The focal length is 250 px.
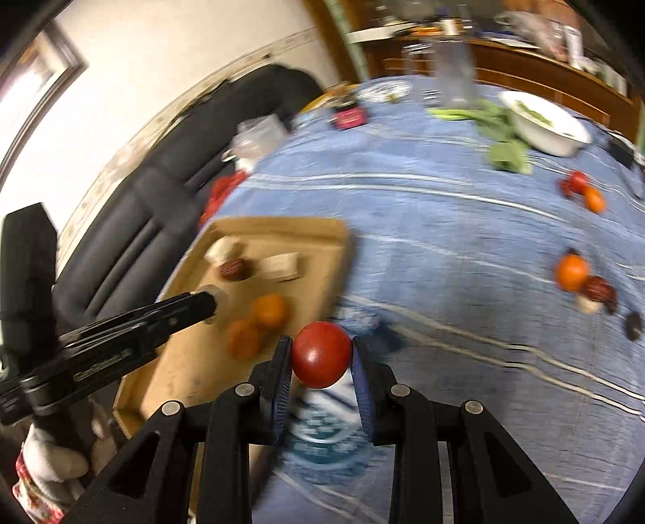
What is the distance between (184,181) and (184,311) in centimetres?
101.3

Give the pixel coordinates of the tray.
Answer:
[335, 258]

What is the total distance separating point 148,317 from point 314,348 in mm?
92

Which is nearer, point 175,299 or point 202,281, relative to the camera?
point 175,299

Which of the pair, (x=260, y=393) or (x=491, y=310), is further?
(x=491, y=310)

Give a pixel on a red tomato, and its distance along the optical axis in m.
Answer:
(321,354), 0.105 m

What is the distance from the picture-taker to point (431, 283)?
19.9 centimetres

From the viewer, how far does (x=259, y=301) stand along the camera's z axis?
22.0cm

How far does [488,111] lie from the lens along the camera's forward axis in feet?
0.87

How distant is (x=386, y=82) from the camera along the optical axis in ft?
1.49

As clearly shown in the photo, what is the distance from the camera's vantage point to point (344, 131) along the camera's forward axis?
36.9cm

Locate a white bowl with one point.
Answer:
(544,122)

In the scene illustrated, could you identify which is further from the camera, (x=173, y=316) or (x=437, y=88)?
(x=437, y=88)

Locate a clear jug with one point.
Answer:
(453, 68)

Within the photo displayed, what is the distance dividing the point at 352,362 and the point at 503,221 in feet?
0.69

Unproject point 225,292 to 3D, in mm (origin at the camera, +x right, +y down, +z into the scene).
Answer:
(-110, 17, 280)

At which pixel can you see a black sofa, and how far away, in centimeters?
(141, 193), 82.6 centimeters

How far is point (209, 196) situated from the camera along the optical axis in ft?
3.17

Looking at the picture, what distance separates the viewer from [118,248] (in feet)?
2.74

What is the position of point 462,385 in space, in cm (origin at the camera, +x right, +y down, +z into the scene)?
(10.6, 7.9, 14.7)

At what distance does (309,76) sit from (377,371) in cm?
145.8

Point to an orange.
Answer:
[571,273]

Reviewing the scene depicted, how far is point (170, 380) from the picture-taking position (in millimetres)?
237
